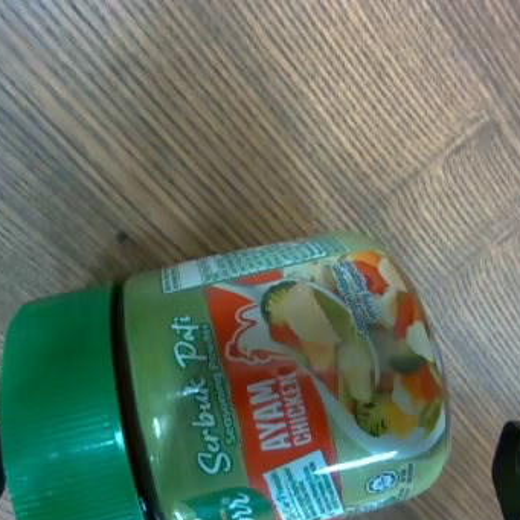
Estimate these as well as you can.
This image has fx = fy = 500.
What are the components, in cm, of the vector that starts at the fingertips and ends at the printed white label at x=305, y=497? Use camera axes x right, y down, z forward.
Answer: (1.1, 0.6, -0.7)
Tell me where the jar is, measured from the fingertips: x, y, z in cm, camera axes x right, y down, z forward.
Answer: (-0.3, -1.5, -0.9)
